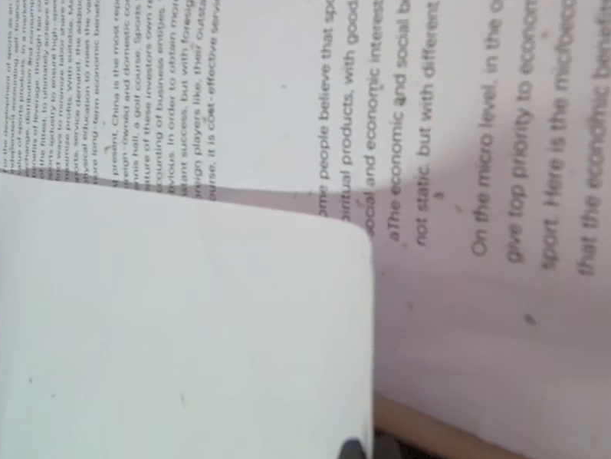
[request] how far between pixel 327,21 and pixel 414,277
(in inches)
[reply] 2.3 inches.
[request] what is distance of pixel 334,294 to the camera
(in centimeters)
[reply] 11.7 centimeters.
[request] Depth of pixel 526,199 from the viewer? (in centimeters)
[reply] 9.2 centimeters.
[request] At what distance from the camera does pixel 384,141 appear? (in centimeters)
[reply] 10.9 centimeters.
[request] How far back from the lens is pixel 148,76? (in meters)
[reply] 0.158 meters.
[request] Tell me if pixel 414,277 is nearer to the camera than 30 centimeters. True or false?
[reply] True.
